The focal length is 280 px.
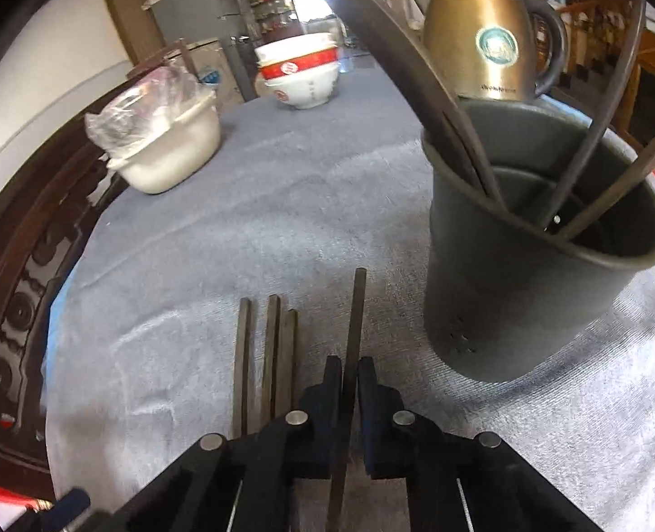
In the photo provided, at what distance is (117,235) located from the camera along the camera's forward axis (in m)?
0.29

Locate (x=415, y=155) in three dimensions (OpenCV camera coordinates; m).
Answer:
(0.075, -0.098, 0.220)

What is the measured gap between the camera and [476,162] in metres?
0.07

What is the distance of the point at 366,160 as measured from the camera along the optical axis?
0.751ft

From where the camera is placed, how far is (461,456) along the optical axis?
0.06m

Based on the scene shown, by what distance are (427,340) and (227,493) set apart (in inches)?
4.24

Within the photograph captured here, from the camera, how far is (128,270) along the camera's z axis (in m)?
0.23

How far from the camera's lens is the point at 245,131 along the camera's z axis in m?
0.36

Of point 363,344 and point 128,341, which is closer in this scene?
point 363,344

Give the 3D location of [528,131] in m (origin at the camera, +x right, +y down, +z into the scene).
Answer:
(0.069, -0.050, 0.070)

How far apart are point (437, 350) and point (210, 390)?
0.12m

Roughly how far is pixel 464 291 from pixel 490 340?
0.02 meters

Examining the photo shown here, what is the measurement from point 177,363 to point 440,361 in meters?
0.15

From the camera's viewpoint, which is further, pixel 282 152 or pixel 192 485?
pixel 282 152

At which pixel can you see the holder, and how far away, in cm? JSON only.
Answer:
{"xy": [536, 298], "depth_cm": 4.8}

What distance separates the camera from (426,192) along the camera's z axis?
7.35 inches

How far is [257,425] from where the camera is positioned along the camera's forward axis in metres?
0.12

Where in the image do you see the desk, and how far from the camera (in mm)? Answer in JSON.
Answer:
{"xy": [296, 207], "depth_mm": 209}

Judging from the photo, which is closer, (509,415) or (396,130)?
(509,415)
